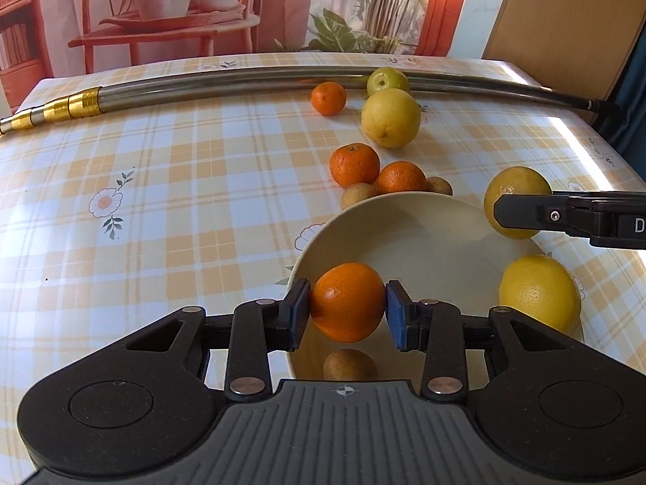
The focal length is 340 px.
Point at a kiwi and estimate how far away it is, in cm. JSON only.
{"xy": [350, 364], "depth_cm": 14.9}
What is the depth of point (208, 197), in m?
0.239
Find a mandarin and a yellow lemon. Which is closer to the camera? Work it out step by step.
Mandarin: pixel (348, 302), depth ≈ 12.8 cm
Yellow lemon: pixel (539, 293), depth ≈ 16.8 cm
Depths: 12.8 < 16.8
Answer: mandarin
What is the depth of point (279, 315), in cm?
10.1
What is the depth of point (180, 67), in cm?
37.9
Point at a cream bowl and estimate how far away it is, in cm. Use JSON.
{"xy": [411, 218], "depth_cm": 23.9}
